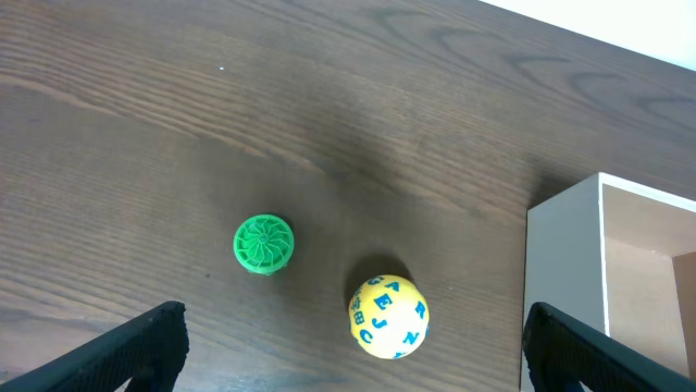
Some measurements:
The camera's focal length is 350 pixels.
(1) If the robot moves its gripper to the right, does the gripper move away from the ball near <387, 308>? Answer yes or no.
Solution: No.
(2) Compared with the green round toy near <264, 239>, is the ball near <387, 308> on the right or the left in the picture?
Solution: Right.
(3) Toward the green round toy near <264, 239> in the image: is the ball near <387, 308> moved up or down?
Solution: Up.
